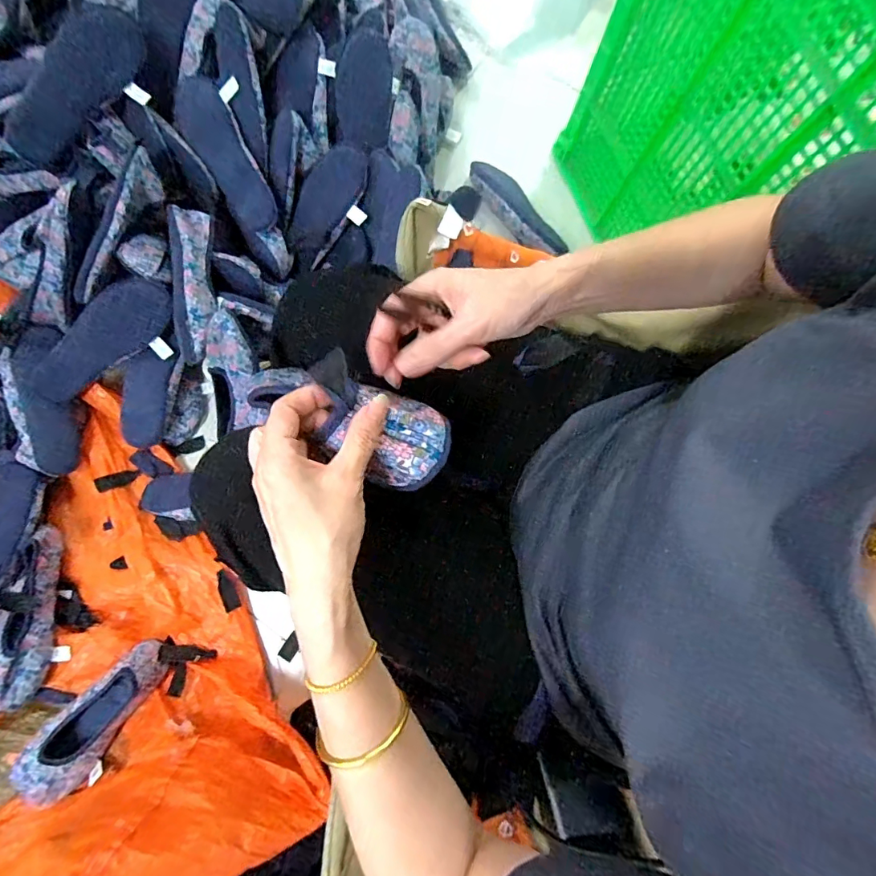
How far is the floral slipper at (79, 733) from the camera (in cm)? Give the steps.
Opposite edges: (160, 642), (23, 802)
Real span parallel to the image plane ≈ 30.7 cm
Span in pixels = √((160 − 23)² + (802 − 642)²) = 211 px
Focal length ≈ 480 px
Depth = focal length × real span / span in pixels = 480 × 30.7 / 211 = 69.8 cm
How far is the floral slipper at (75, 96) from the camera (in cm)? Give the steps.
Opposite edges: (123, 11), (28, 161)
Real span parallel to the image plane ≈ 27.8 cm
Span in pixels = √((123 − 28)² + (161 − 11)²) = 178 px
Depth = focal length × real span / span in pixels = 480 × 27.8 / 178 = 75.0 cm
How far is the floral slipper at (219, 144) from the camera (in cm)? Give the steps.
Opposite edges: (180, 83), (272, 227)
Real span parallel to the image plane ≈ 28.7 cm
Span in pixels = √((272 − 180)² + (227 − 83)²) = 171 px
Depth = focal length × real span / span in pixels = 480 × 28.7 / 171 = 80.6 cm
